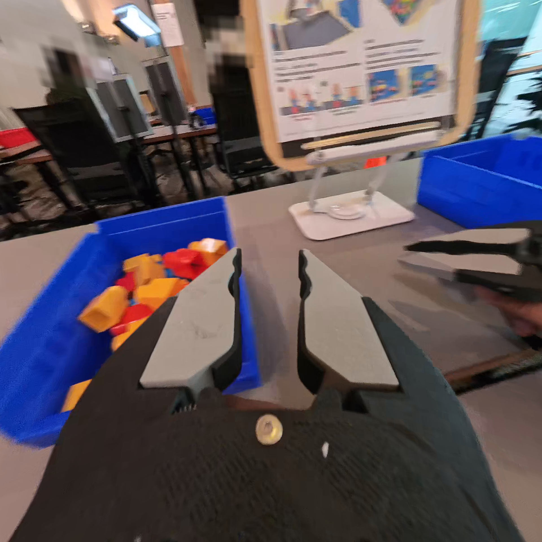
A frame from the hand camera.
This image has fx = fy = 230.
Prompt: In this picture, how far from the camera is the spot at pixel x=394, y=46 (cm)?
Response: Roughly 32.0 centimeters from the viewpoint.

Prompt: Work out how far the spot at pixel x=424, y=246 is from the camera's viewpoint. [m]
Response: 0.266 meters, roughly.

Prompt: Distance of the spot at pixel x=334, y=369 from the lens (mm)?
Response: 66 millimeters or so.

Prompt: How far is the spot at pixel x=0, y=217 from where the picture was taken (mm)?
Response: Depth: 2830 millimeters.

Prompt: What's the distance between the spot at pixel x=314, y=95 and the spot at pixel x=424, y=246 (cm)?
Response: That's roughly 25.9 centimeters.

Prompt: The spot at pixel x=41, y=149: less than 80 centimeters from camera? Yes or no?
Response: No

